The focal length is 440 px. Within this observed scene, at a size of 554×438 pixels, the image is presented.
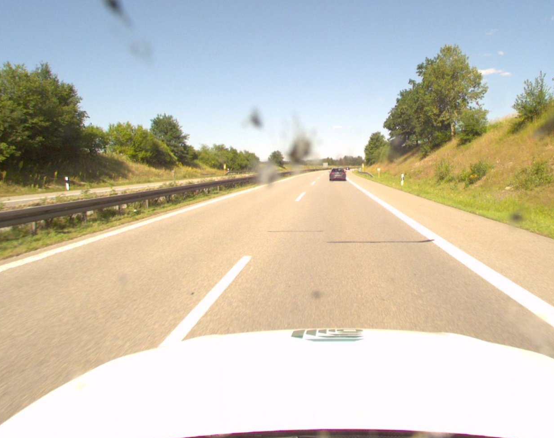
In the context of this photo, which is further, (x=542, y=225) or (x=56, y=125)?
(x=56, y=125)

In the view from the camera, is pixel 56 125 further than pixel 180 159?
No

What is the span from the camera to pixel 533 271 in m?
5.99

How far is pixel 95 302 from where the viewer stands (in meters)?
5.28

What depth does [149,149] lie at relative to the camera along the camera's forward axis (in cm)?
6157

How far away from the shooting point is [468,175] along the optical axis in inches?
1034

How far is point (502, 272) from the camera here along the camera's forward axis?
5.97 meters

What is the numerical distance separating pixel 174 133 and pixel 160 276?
235ft

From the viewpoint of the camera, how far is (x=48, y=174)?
39176mm

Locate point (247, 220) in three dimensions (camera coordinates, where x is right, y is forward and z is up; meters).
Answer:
(-0.73, 12.39, 0.02)

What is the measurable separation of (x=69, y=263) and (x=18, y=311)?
235cm

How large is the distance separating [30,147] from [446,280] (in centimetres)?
3824

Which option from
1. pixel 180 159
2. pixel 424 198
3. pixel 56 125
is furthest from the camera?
pixel 180 159

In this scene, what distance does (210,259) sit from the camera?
24.2ft

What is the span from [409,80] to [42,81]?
142 ft

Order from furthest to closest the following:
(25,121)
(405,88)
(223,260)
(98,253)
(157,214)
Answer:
(405,88)
(25,121)
(157,214)
(98,253)
(223,260)

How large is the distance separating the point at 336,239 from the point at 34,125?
35514mm

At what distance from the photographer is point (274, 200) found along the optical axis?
19.0 m

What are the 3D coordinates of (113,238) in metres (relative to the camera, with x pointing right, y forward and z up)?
(-3.36, 9.73, -0.35)

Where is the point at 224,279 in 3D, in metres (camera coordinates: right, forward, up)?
(-0.68, 6.29, -0.79)

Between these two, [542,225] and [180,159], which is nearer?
[542,225]

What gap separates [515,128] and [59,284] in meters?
33.4

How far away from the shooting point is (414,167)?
1975 inches
